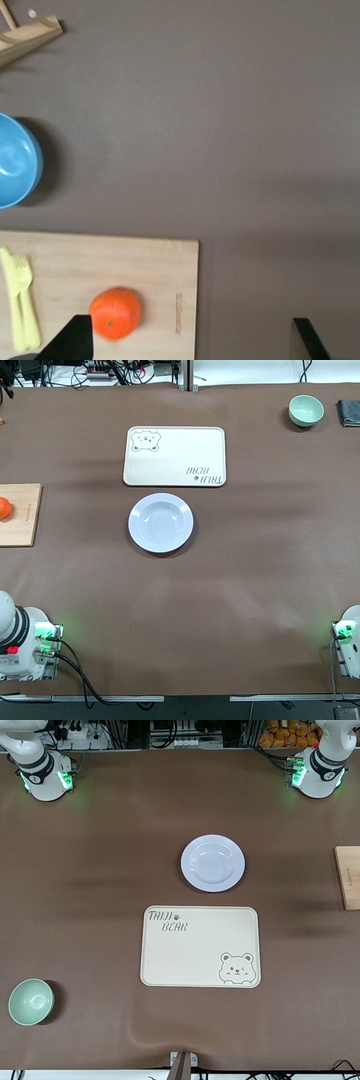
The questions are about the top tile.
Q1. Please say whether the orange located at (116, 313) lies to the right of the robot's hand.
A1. No.

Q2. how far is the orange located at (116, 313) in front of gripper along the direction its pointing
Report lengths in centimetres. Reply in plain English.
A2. 30.1 cm ahead.

